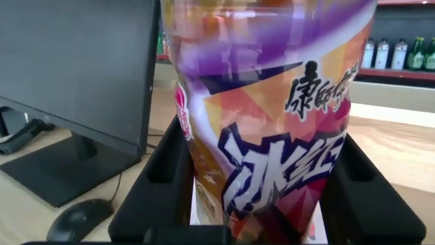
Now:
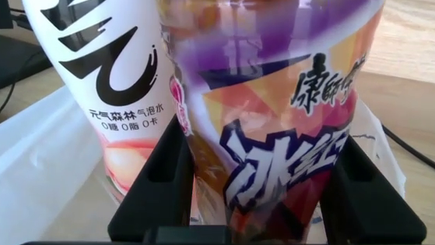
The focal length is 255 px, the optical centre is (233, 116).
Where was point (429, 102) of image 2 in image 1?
[417, 208]
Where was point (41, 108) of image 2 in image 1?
hidden
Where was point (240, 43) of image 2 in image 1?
moved
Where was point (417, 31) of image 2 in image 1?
[401, 154]
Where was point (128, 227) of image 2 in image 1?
on the gripper
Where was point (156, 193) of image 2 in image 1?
on the gripper
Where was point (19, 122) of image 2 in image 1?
hidden
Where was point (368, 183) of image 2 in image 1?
on the gripper
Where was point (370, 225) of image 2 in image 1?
on the gripper
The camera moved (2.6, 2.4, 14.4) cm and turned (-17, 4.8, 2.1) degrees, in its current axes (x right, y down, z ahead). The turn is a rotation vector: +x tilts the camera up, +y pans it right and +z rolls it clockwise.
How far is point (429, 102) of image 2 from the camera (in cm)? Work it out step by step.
Same point in image 1: (417, 208)
Lens distortion: small
Corrected for the turn = (417, 208) rotated by (17, -4.8, -2.1) degrees = (379, 120)
Parallax in x = 379 - 429 = -50 px
Pixels from centre = 379 - 233 = 146 px
Depth = (focal length * move right - pixels from centre * move ahead) / parallax = (255 * 2.6 - 146 * 14.4) / (-50) = (663 - 2102.4) / (-50) = -1439.4 / (-50) = 28.8 cm
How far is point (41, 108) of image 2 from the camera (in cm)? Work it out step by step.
Same point in image 1: hidden, so can't triangulate
Depth: about 16.2 cm
